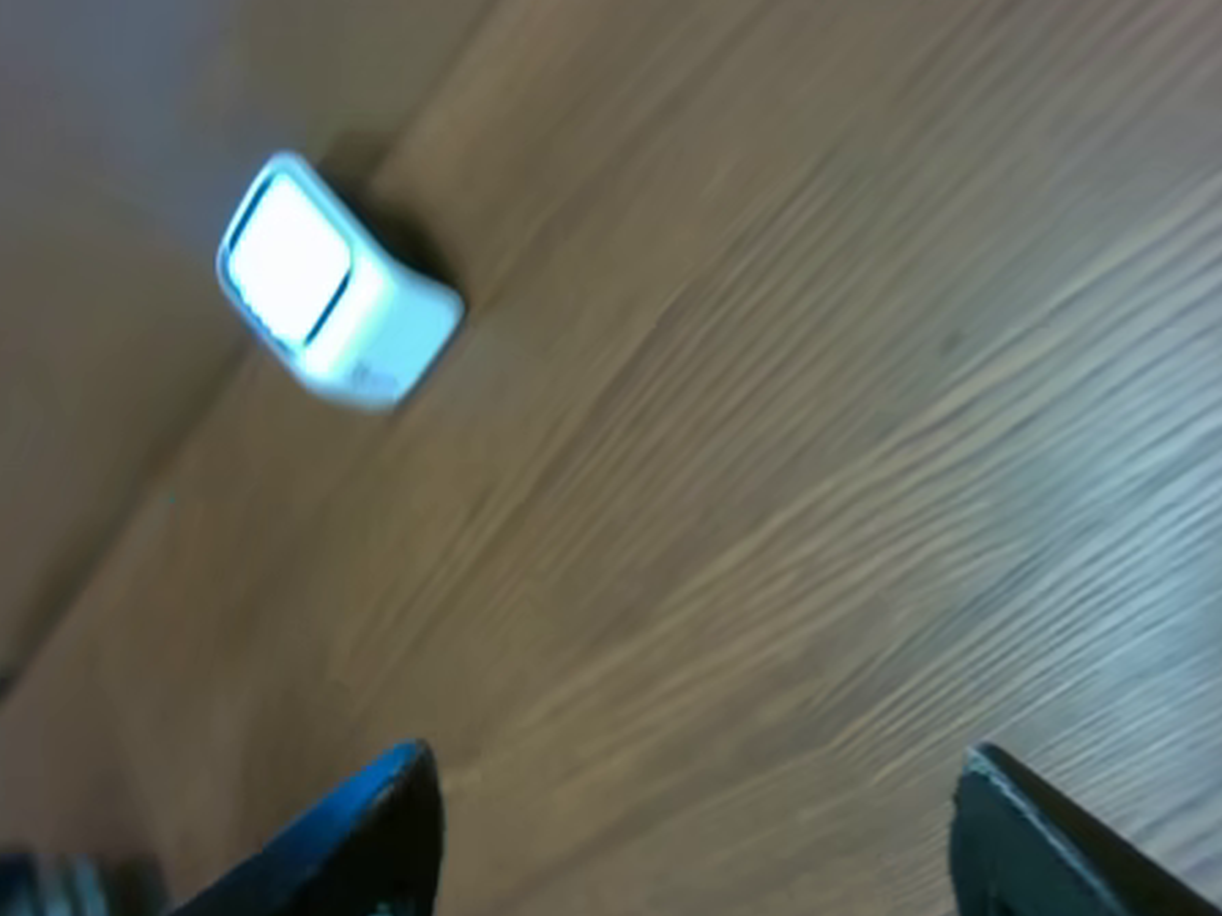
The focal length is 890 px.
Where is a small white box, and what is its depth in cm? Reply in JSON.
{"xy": [345, 310], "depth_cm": 49.1}
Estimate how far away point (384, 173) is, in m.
0.592
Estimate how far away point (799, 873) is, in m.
0.365
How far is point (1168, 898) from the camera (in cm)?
6.2
